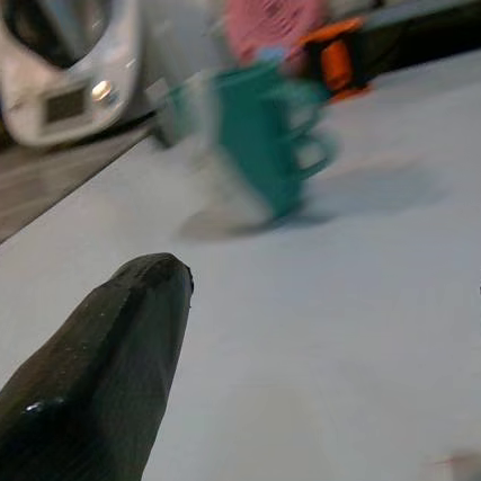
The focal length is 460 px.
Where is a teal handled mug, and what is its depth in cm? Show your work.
Pixel: (255, 117)
Opposite edges: (200, 154), (316, 130)
Size in the image = √((316 − 200)² + (154 − 130)²) = 118 px
Real size ≈ 7.1 cm
Distance from the camera = focal length × real size / size in the image = 460 × 7.1 / 118 = 27.7 cm
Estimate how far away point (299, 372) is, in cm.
18.3
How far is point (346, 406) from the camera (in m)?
0.162
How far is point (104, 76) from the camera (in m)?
0.799
